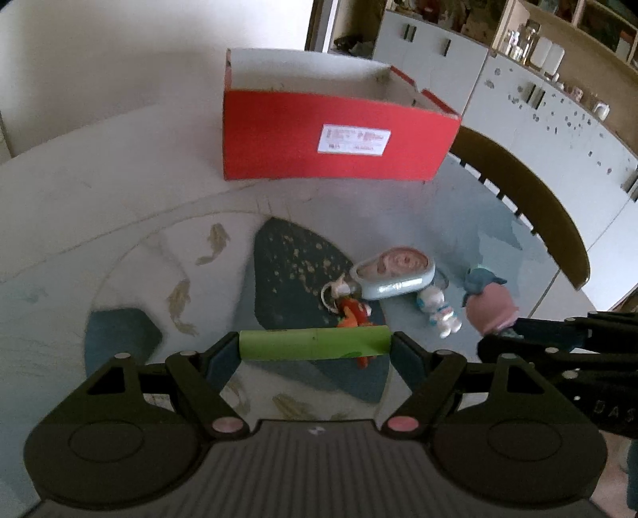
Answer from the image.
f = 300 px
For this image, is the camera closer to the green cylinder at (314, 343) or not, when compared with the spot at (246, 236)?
yes
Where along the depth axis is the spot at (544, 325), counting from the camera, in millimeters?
142 millimeters.
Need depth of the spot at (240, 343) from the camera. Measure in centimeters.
It's roughly 13.1 centimeters from the lens.
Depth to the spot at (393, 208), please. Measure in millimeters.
It's about 321 millimeters away.
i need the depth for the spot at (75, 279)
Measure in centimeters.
I'd estimate 19.8 centimeters.
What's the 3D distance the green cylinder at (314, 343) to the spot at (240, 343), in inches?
About 1.3 inches apart.
